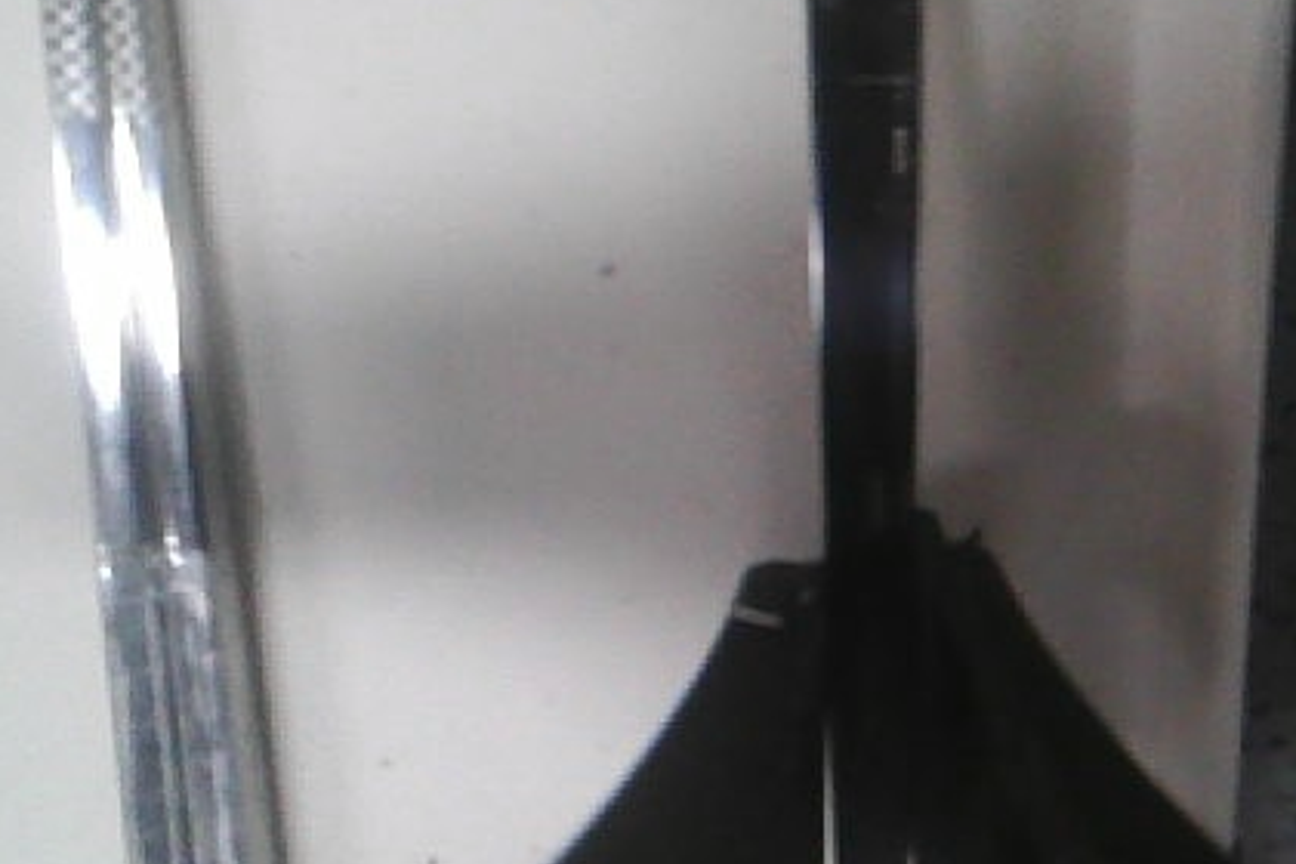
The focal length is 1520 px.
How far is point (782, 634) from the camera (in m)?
0.099
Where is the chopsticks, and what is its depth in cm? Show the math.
Pixel: (121, 325)
Endpoints: (70, 304), (215, 288)
Apparent span = sqrt((215 - 70)**2 + (304 - 288)**2) = 146 px
True span ~ 1.1 cm
Depth = focal length * true span / apparent span = 1520 * 1.1 / 146 = 11.5 cm
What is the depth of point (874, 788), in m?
0.124
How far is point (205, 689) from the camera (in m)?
0.135
